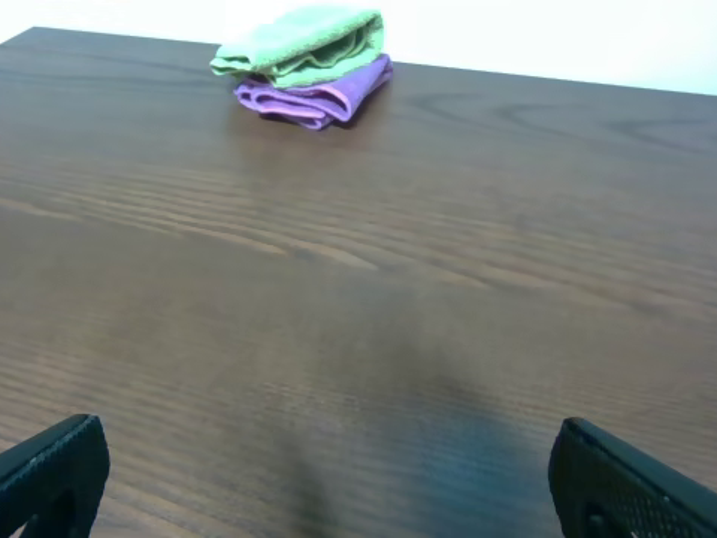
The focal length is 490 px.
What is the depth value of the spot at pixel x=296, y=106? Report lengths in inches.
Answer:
17.3 in
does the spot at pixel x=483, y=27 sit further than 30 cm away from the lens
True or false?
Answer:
true
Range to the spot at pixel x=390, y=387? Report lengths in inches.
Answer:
10.4 in
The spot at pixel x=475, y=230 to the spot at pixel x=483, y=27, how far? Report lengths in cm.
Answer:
32.9 cm
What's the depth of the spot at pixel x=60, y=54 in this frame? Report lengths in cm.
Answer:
55.5 cm
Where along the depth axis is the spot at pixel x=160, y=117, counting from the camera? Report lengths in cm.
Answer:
45.7 cm
